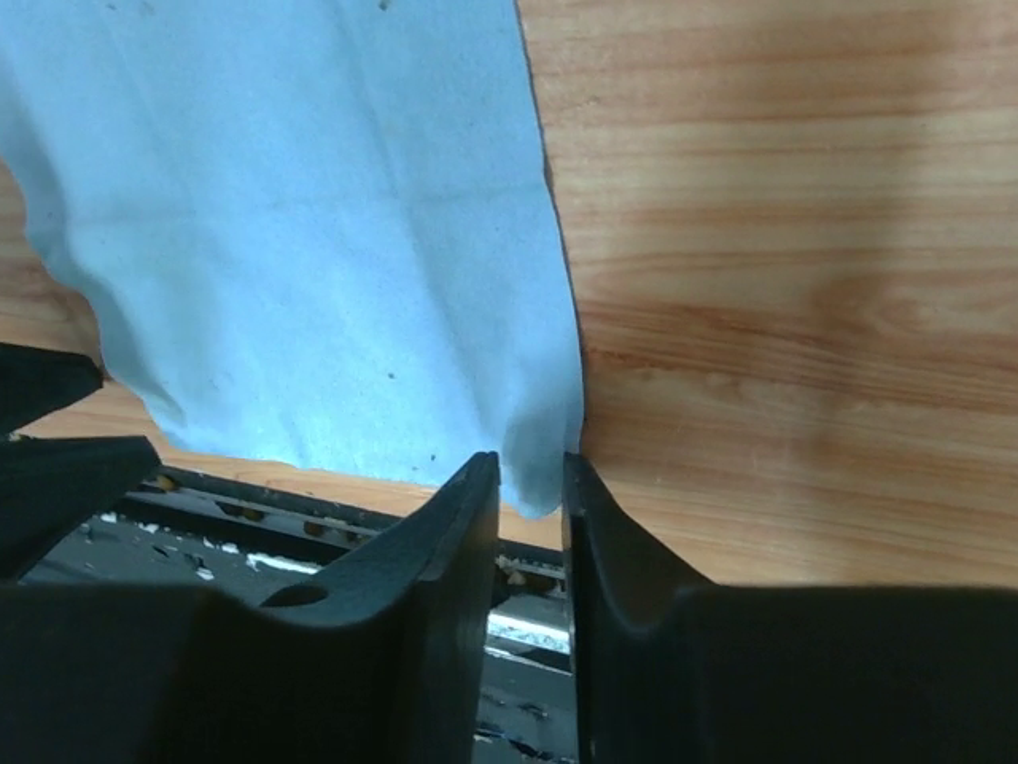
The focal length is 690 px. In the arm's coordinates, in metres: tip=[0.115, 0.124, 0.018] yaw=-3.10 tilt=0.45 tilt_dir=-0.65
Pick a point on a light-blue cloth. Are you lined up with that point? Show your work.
Light-blue cloth: at (274, 155)
Where the gripper would land: (536, 456)
Offset right in the image ≈ -0.053 m
Offset up in the image ≈ 0.061 m
Image right, in the arm's axes = (cos(yaw), sin(yaw)) = (cos(-3.10), sin(-3.10)) = (-0.999, -0.042)
Image up, in the arm's axes = (-sin(yaw), cos(yaw)) = (0.042, -0.999)
Move = offset right · image right + offset up · image up = -0.053 · (-0.999, -0.042) + 0.061 · (0.042, -0.999) = (0.056, -0.059) m
Target = tip + move = (0.115, 0.124) + (0.056, -0.059) = (0.171, 0.065) m
Length of the move = √(0.056² + (-0.059)²) = 0.081 m
Lined up (within 0.02 m)? 0.081 ≥ 0.02, so no
